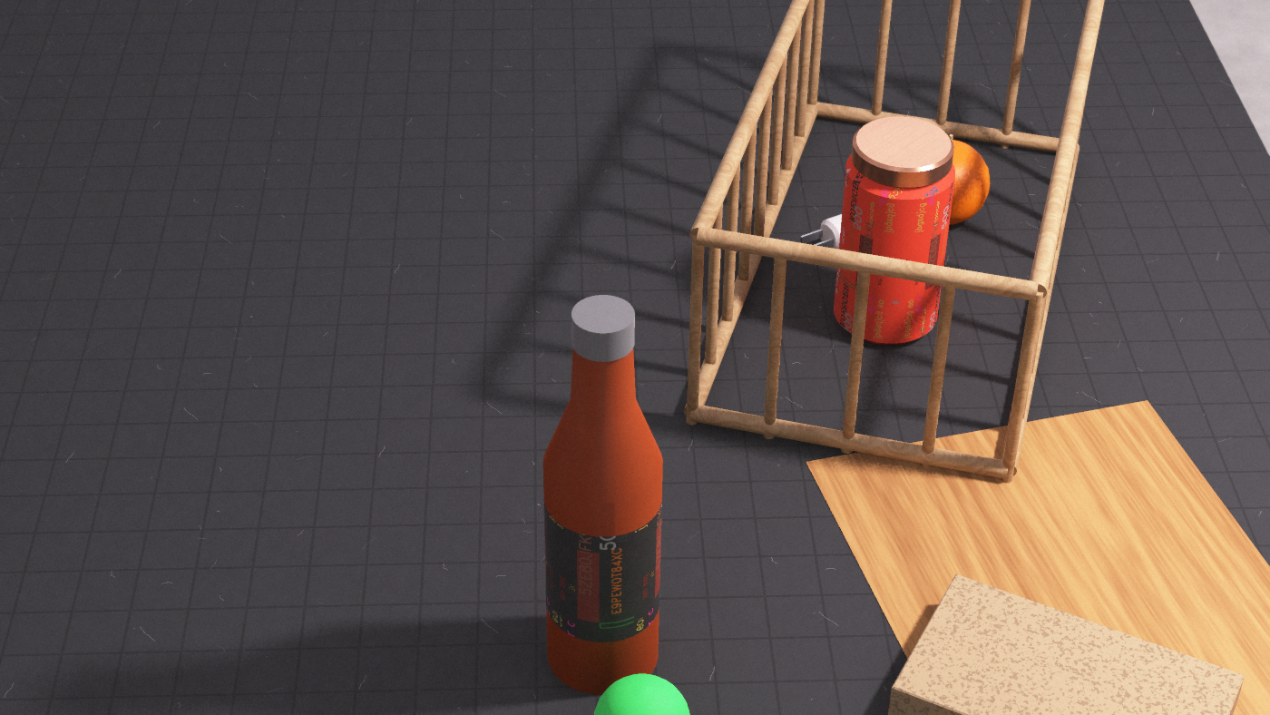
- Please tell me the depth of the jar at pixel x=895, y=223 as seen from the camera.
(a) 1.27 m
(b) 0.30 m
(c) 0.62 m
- a
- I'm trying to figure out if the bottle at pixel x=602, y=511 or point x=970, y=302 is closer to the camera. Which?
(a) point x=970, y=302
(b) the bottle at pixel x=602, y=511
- b
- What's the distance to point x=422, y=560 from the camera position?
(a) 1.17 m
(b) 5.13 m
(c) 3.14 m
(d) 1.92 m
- a
